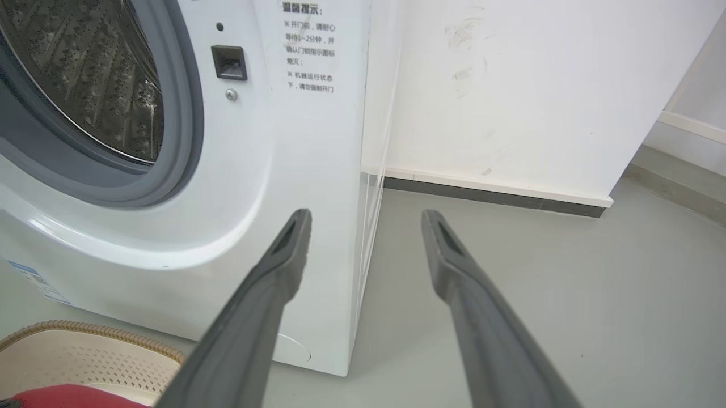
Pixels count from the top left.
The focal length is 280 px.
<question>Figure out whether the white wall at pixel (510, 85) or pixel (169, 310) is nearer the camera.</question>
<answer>Pixel (169, 310).</answer>
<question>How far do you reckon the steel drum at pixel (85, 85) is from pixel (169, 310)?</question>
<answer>43.7 cm.</answer>
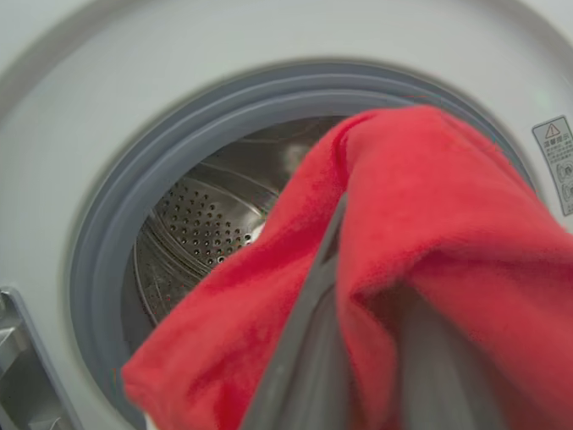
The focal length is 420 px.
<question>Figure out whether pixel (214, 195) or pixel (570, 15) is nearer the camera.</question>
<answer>Pixel (570, 15).</answer>
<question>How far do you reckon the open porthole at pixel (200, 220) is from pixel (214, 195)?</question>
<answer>4.7 cm.</answer>
